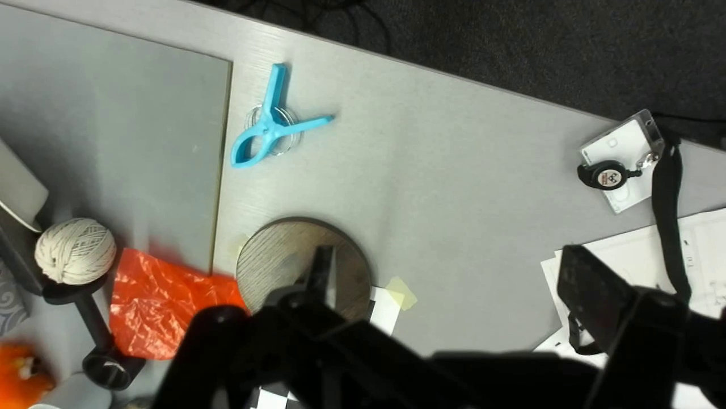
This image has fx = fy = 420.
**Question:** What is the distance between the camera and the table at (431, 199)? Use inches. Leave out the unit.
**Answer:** 18.5

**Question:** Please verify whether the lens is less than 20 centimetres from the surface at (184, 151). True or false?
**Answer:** false

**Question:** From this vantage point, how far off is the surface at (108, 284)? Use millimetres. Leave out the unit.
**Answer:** 576

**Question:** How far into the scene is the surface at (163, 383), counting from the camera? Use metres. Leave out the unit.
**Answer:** 0.087

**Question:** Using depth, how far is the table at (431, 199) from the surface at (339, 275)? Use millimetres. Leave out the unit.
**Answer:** 145

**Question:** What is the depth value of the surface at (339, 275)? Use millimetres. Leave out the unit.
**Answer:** 506

